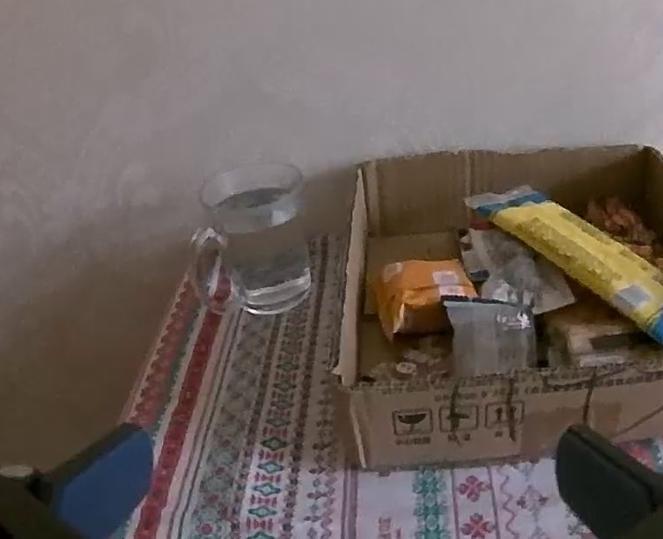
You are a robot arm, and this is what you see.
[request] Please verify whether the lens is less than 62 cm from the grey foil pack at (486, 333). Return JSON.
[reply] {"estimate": true}
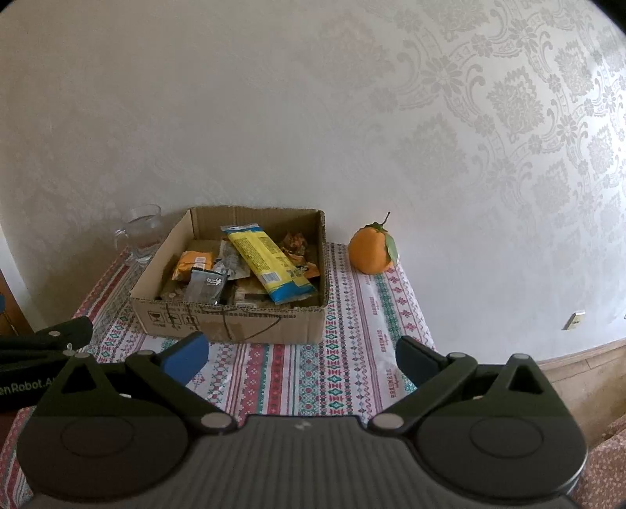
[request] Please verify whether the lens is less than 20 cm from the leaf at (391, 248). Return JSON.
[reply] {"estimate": false}
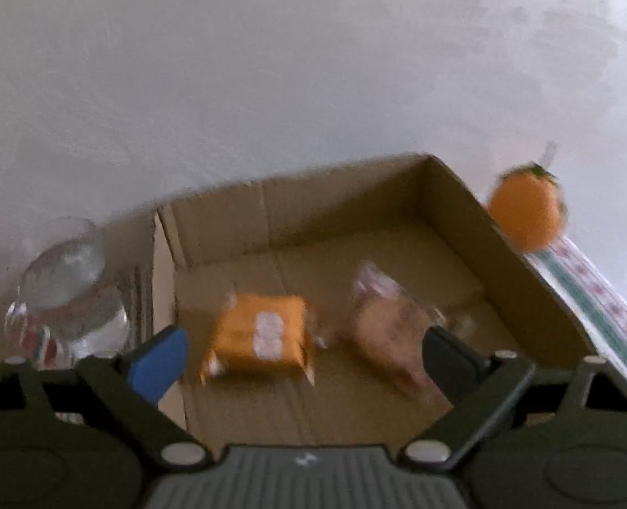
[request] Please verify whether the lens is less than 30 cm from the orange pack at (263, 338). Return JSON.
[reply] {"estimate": true}
